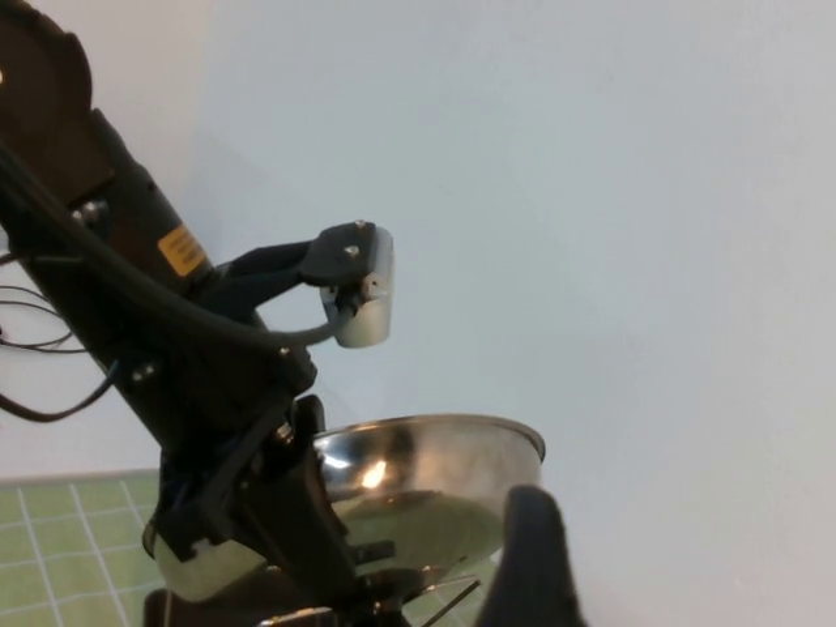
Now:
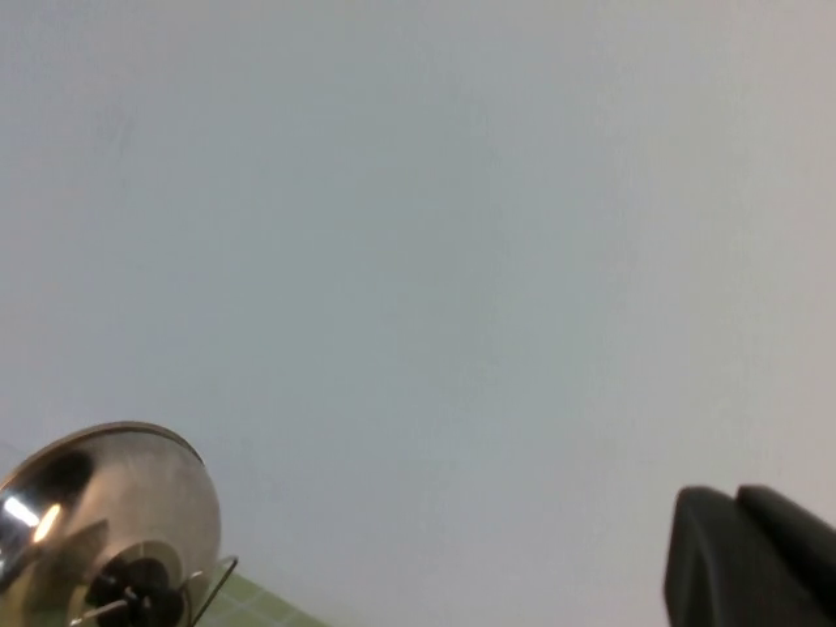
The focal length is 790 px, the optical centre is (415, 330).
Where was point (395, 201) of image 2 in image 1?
[781, 153]
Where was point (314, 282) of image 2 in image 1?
[638, 253]
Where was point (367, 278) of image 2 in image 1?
[716, 258]
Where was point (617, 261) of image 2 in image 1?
out of view
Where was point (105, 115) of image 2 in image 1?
[429, 27]
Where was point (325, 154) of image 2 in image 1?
[689, 80]
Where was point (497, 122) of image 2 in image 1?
out of view
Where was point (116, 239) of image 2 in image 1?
[419, 173]
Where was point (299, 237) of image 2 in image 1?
[630, 190]
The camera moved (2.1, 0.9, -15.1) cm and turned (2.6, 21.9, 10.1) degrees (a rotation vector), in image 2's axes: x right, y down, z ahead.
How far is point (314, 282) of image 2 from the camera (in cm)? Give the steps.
Match in image 1: (638, 253)
Lens distortion: small
Corrected for the turn = (638, 253) rotated by (-2.6, -21.9, -10.1) degrees = (318, 281)
Disparity in x = 318 - 314 = 4 px, too small to triangulate
Depth by eye ~ 70.0 cm
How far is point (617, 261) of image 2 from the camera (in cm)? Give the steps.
Match in image 1: out of view, so can't triangulate
Depth by eye ~ 55.3 cm
